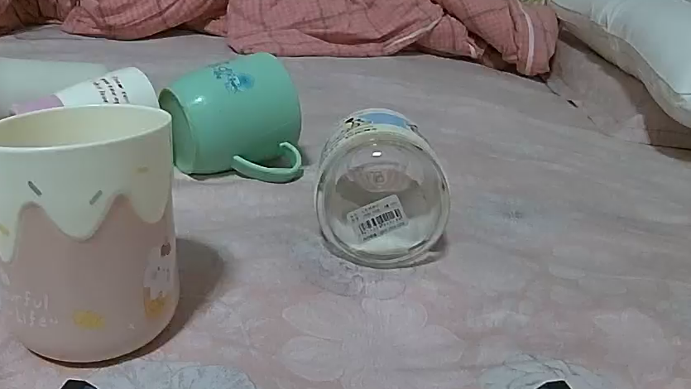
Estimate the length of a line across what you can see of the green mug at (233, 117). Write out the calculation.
True size ≈ 9.2 cm
Edge pixels: (219, 62), (248, 176)
Size in pixels = √((248 - 219)² + (176 - 62)²) = 118 px
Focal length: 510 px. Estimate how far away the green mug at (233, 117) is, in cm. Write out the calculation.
Distance from the camera = focal length × true size / size in pixels = 510 × 9.2 / 118 = 39.8 cm
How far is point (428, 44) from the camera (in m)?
1.040
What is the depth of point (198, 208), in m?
0.339
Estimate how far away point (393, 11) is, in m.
0.985
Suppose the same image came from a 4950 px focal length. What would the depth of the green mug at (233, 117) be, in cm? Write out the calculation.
Distance from the camera = focal length × true size / size in pixels = 4950 × 9.2 / 118 = 385.9 cm
